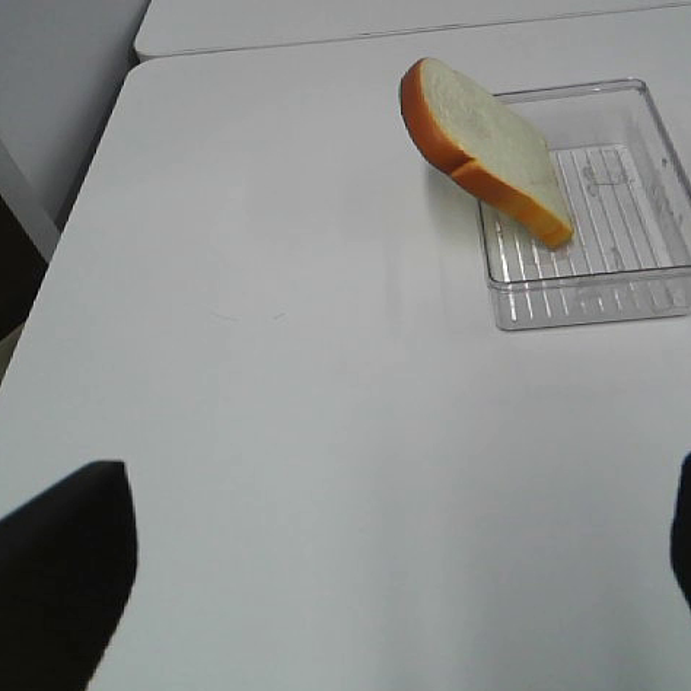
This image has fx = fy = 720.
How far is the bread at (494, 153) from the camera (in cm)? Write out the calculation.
True span ≈ 13.9 cm
Edge pixels: (401, 84), (569, 210)
Apparent span = √((569 − 401)² + (210 − 84)²) = 210 px
Depth = focal length × true span ÷ apparent span = 720 × 13.9 ÷ 210 = 47.7 cm
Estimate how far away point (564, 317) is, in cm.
44.2
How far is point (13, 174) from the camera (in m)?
0.544
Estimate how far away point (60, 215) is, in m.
0.597
